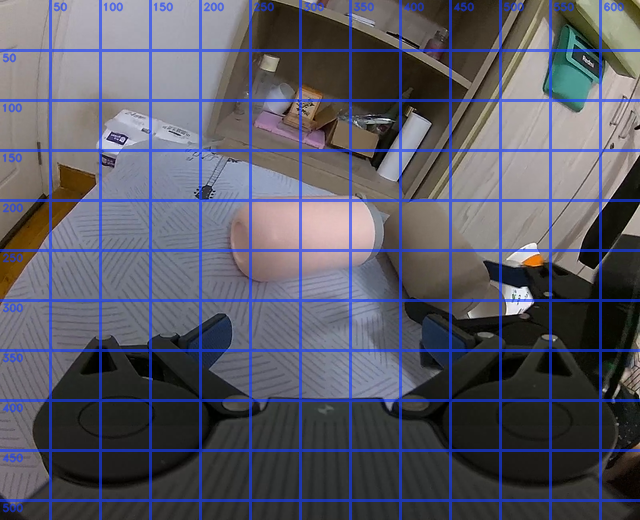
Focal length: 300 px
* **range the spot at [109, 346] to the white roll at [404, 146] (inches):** 28.5
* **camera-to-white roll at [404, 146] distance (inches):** 27.0
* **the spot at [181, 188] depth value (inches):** 10.4
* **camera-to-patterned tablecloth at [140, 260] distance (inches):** 7.5
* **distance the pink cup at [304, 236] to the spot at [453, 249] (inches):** 5.4
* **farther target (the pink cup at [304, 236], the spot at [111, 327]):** pink cup at [304, 236]
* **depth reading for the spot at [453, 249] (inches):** 10.0
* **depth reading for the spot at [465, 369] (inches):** 2.8
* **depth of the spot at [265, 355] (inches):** 7.2
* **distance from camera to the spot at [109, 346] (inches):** 2.9
